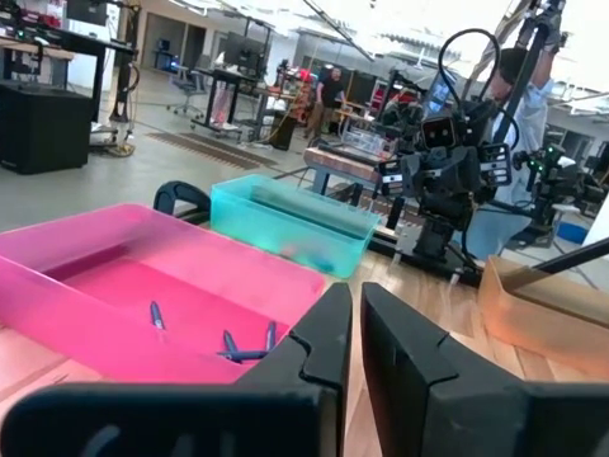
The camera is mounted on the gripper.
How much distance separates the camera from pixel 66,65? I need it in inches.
146.8 in
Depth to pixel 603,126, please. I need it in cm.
409.8 cm
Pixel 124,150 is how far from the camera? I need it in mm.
4097 mm
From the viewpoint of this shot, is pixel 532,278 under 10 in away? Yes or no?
no
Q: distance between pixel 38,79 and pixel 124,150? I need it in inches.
35.2 in
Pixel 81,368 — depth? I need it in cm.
32.9 cm
